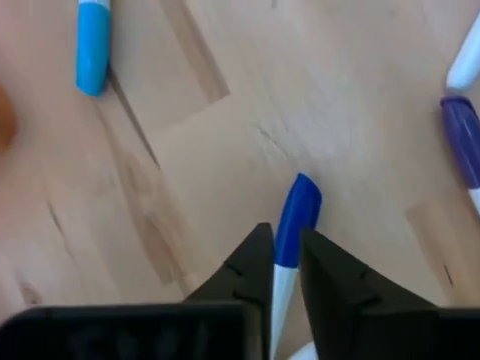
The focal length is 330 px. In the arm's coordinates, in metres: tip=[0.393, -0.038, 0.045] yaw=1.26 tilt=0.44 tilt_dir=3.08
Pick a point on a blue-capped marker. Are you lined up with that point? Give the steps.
Blue-capped marker: pixel (93, 18)
Spot straight below the gripper: (291, 232)
Gap right in the image ≈ -0.083 m
Gap up in the image ≈ 0.092 m
Image right, in the arm's axes = (cos(yaw), sin(yaw)) = (cos(1.26), sin(1.26)) = (0.306, 0.952)
Image up, in the arm's axes = (-sin(yaw), cos(yaw)) = (-0.952, 0.306)
Move = gap right × image right + gap up × image up = -0.083 × (0.306, 0.952) + 0.092 × (-0.952, 0.306) = (-0.113, -0.051) m
New position = tip + move = (0.393, -0.038) + (-0.113, -0.051) = (0.280, -0.089) m
Length of the move = √((-0.113)² + (-0.051)²) = 0.124 m
Lined up (within 0.02 m)? 0.124 ≥ 0.02, so no
